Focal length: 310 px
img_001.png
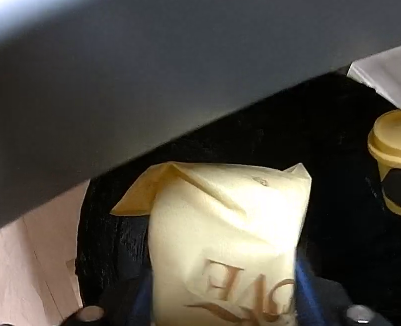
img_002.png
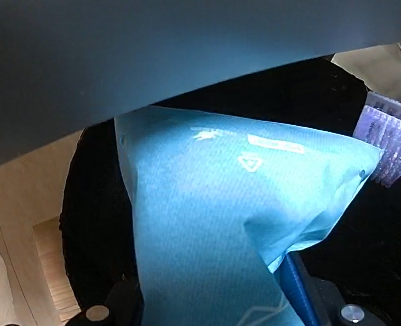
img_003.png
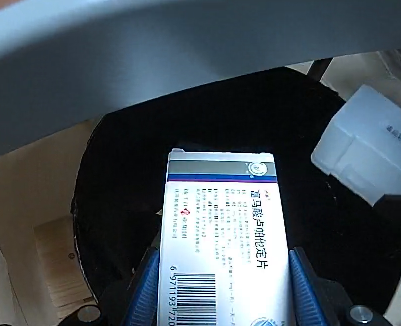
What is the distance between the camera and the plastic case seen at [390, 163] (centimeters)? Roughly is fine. 10 cm.
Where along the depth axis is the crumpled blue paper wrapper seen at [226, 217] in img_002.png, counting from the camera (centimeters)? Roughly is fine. 7 cm.
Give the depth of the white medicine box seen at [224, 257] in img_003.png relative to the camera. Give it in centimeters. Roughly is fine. 10 cm.
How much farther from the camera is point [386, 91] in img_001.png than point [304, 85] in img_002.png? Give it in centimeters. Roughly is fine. 70 cm.
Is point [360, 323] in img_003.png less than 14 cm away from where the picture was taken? Yes.
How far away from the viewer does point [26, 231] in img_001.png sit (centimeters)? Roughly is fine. 74 cm.
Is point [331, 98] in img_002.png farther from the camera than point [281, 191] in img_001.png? Yes.
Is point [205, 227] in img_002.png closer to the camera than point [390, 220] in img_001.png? Yes.
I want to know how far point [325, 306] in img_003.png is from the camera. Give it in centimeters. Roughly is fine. 7 cm.
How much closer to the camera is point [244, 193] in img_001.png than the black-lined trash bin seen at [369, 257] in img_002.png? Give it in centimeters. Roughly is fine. 6 cm.
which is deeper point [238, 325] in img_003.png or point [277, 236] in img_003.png Point [277, 236] in img_003.png.
